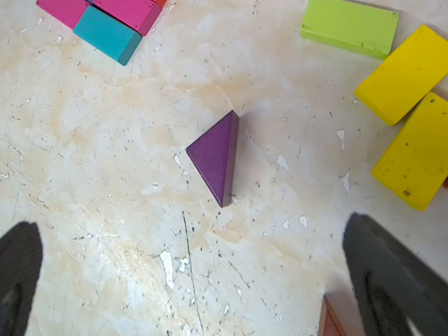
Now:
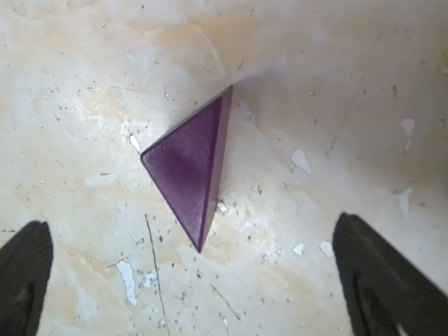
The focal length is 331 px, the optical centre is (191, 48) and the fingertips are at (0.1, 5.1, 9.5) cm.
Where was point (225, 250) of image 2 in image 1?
[237, 232]
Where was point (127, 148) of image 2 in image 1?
[172, 164]
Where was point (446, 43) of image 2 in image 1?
[353, 87]
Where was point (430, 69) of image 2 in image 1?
[347, 101]
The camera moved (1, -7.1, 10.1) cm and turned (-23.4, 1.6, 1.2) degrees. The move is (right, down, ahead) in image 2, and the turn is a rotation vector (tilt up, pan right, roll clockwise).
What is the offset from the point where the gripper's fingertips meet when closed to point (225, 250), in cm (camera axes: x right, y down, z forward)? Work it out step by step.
In image 1: (237, 232)
Lens distortion: small
Corrected for the turn = (237, 232) rotated by (23.4, -1.6, -1.2) degrees = (225, 80)
Parallax in y = 80 - 250 = -170 px
Pixels from centre = 80 - 48 = 32 px
Depth = (focal length * move down - pixels from centre * move ahead) / parallax = (331 * (-7.1) - 32 * 10.1) / (-170) = (-2350.1 - 323.2) / (-170) = -2673.3 / (-170) = 15.7 cm
Right of the camera ~ 1.6 cm
Down from the camera ~ 9.0 cm
Offset = (right, down, depth) - fingertips = (1.6, 9.0, 15.7) - (0.1, 5.1, 9.5) = (1.5, 3.9, 6.2) cm
Would the fingertips close on that exact spot? no
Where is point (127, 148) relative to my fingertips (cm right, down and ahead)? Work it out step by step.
In image 1: (172, 164)
Lens distortion: small
Corrected for the turn = (172, 164) rotated by (23.4, -1.6, -1.2) degrees = (165, 25)
Parallax in y = 25 - 148 = -123 px
Pixels from centre = 25 - 48 = -23 px
Depth = (focal length * move down - pixels from centre * move ahead) / parallax = (331 * (-7.1) - (-23) * 10.1) / (-123) = (-2350.1 - (-232.3)) / (-123) = -2117.8 / (-123) = 17.2 cm
Right of the camera ~ -3.3 cm
Down from the camera ~ 4.8 cm
Offset = (right, down, depth) - fingertips = (-3.3, 4.8, 17.2) - (0.1, 5.1, 9.5) = (-3.4, -0.3, 7.7) cm
Would the fingertips close on that exact spot? no
